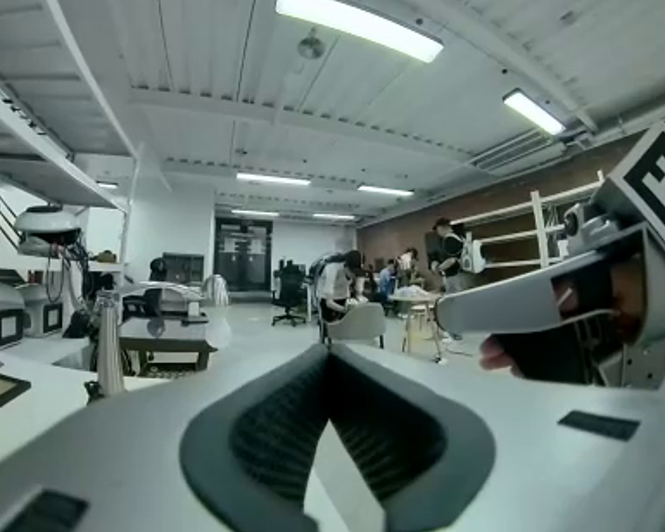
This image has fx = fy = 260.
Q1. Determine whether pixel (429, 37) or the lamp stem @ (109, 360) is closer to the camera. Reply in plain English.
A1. The nearer to the camera, of pixel (429, 37) and the lamp stem @ (109, 360), is the lamp stem @ (109, 360).

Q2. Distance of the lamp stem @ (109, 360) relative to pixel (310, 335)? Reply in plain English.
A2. The segment joining pixel (310, 335) and the lamp stem @ (109, 360) has a length of 12.4 feet.

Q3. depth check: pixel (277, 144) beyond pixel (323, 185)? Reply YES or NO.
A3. NO.

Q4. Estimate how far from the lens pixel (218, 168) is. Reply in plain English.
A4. The camera depth at pixel (218, 168) is 13.2 feet.

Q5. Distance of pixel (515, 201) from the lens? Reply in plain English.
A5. The z-distance from the camera to pixel (515, 201) is 12.8 feet.

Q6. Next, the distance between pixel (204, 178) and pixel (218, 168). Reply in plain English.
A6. The estimated distance from pixel (218, 168) to pixel (204, 178) is 1.2 feet.

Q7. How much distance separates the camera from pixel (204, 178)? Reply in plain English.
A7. Pixel (204, 178) has a depth from the camera of 13.7 feet.

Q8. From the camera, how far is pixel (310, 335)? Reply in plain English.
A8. From the lens, pixel (310, 335) is about 12.9 feet away.

